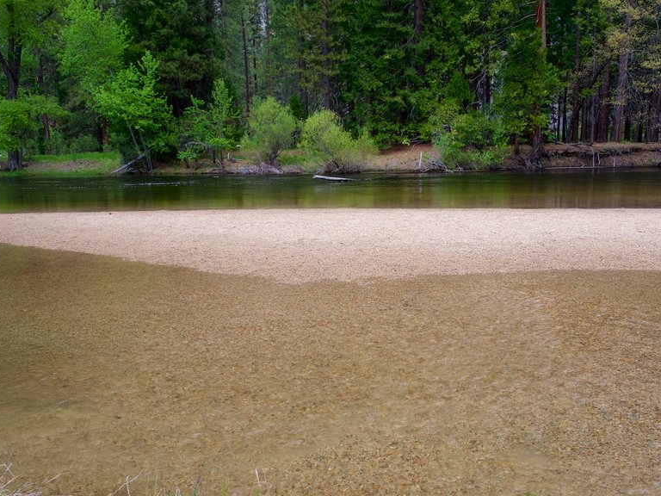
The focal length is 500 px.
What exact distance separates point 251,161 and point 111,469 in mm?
34015

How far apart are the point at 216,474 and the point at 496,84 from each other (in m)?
33.3

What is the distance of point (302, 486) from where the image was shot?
2.37 m

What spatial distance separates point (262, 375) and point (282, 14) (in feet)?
136

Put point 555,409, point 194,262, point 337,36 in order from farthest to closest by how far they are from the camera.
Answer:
point 337,36
point 194,262
point 555,409

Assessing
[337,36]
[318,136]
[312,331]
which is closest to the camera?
[312,331]

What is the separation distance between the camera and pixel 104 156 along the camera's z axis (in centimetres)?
3904

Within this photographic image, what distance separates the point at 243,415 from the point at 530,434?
165 centimetres

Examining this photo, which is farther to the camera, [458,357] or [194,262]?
[194,262]

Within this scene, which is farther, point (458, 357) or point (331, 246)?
point (331, 246)

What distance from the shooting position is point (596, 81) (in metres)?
36.1

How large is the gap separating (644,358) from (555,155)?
101 feet

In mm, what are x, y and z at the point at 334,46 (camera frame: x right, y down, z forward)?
(354, -16009, 40232)

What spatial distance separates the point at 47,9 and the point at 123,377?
4136 centimetres

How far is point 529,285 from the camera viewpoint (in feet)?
18.3

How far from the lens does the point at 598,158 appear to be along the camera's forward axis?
1220 inches

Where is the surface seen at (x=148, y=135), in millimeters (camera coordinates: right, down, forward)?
(-13048, -8092, 37153)

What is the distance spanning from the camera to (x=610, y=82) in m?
37.9

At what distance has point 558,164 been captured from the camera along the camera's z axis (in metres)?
30.8

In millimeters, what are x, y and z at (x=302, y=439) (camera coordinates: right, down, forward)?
(-149, 1044, 2765)

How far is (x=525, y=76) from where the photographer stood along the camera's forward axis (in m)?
29.0

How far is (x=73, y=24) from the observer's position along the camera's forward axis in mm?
34015

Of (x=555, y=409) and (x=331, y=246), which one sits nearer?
(x=555, y=409)
